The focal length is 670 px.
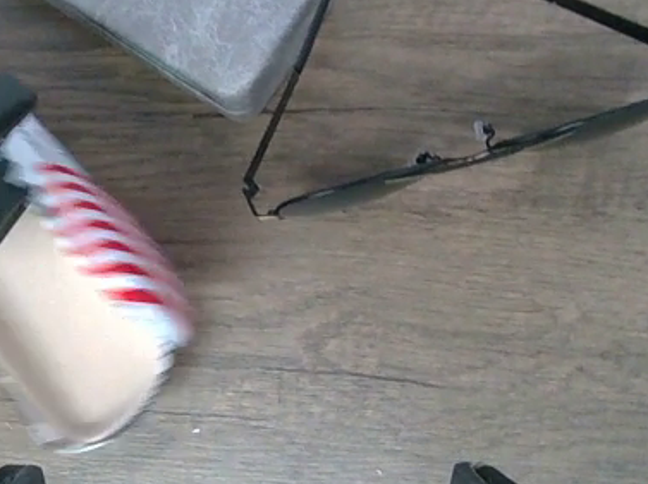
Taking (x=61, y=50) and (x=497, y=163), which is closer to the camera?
(x=497, y=163)

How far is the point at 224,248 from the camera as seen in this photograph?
0.27 meters

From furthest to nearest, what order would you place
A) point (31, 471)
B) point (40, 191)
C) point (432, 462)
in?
point (432, 462), point (40, 191), point (31, 471)

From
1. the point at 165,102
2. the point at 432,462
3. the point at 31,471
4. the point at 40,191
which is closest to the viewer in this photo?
the point at 31,471

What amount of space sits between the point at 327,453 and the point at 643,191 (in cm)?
15.1

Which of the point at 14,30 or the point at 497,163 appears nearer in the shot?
the point at 497,163

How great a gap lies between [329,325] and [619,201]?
0.12m

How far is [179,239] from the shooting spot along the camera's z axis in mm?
272

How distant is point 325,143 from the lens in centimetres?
27.2

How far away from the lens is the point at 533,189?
0.26 m

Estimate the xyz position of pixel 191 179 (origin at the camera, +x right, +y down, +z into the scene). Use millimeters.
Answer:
(-55, -26, 275)

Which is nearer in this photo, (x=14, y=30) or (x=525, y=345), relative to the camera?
(x=525, y=345)

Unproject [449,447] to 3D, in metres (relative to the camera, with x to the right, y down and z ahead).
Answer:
(0.046, 0.076, 0.254)

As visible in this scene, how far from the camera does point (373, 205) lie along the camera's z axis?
267mm

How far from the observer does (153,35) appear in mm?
246

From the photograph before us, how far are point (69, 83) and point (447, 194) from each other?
0.17 metres

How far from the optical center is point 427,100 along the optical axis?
0.27 metres

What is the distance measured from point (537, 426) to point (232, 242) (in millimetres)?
133

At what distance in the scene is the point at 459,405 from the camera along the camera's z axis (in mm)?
256

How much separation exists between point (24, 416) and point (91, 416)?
2.4 cm

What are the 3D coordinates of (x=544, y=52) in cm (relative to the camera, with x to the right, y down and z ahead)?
(8.2, -7.2, 26.8)

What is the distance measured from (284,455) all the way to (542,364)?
10.2 centimetres

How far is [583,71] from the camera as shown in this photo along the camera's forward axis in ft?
0.87
